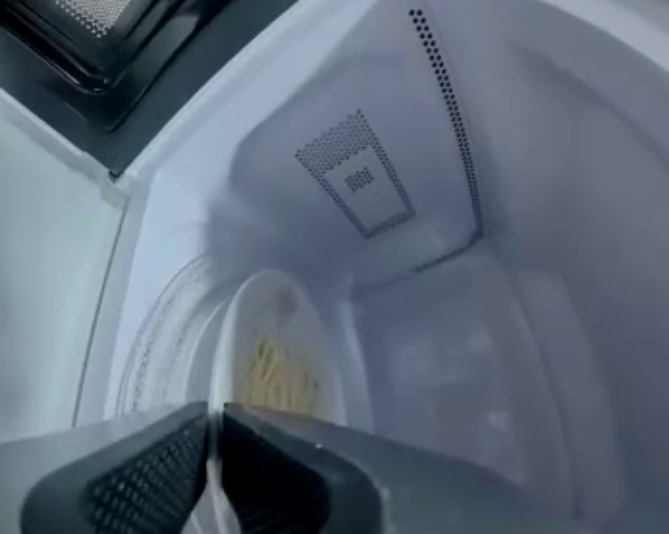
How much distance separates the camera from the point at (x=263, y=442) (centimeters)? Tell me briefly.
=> About 7.3 centimeters from the camera.
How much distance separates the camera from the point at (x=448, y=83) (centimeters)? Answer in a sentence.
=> The camera is 16.1 centimeters from the point at (x=448, y=83).
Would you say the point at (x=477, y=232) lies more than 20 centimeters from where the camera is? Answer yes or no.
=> yes
